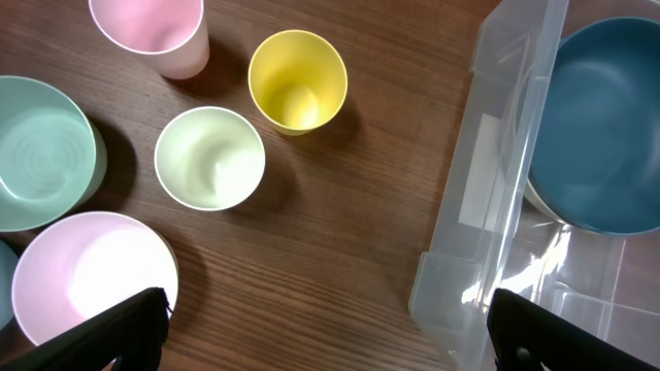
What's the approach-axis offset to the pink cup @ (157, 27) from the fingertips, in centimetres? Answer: I'd say 28 cm.
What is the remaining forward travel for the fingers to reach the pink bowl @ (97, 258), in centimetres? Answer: Something like 17 cm.
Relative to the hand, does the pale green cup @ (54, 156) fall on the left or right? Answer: The pale green cup @ (54, 156)? left.
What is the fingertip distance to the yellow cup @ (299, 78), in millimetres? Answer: Looks like 273 mm.
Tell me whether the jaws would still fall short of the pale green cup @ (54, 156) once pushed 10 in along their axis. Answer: No.
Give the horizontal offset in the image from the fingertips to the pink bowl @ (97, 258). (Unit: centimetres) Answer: I'd say 21 cm to the left.
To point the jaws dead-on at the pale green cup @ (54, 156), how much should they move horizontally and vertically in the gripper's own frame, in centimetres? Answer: Move the gripper 25 cm to the left and 4 cm down.
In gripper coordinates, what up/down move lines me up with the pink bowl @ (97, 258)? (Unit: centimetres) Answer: The gripper's vertical error to the pink bowl @ (97, 258), expressed in its own frame, is 12 cm down.
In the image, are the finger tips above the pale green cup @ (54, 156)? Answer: No.
